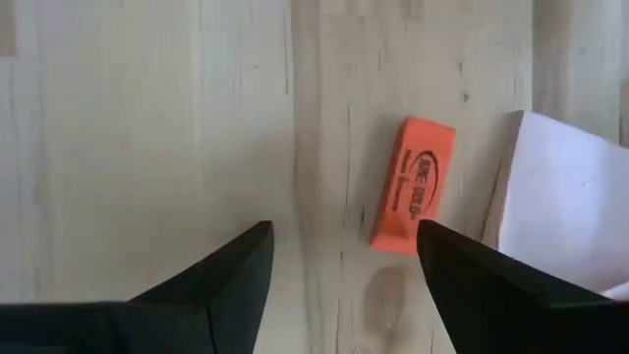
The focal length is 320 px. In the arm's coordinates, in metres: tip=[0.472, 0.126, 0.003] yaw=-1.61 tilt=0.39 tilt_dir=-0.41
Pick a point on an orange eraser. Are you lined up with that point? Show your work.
Orange eraser: at (425, 144)
Where the gripper would land: (351, 231)
Error right in the picture ~ 0.023 m
Error up in the picture ~ 0.030 m
Picture right, in the arm's axes = (cos(yaw), sin(yaw)) = (cos(-1.61), sin(-1.61)) = (-0.039, -0.999)
Picture up, in the arm's axes = (-sin(yaw), cos(yaw)) = (0.999, -0.039)
Move = error right * picture right + error up * picture up = 0.023 * (-0.039, -0.999) + 0.030 * (0.999, -0.039) = (0.029, -0.024) m
Goal = tip + move = (0.472, 0.126) + (0.029, -0.024) = (0.501, 0.102) m
Length of the move = sqrt(0.029**2 + (-0.024)**2) = 0.038 m
Lined up (within 0.02 m)? 0.038 >= 0.02, so no
